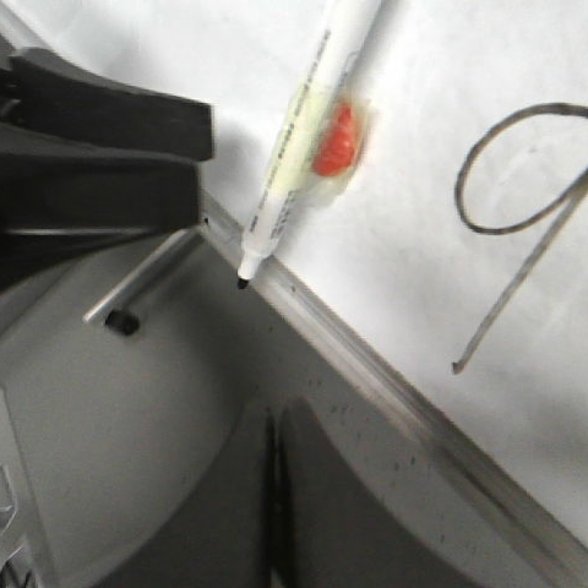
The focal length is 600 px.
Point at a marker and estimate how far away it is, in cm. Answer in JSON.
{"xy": [350, 17], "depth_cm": 21.1}
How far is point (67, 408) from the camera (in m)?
1.421
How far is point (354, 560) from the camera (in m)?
0.064
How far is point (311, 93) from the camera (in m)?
0.214
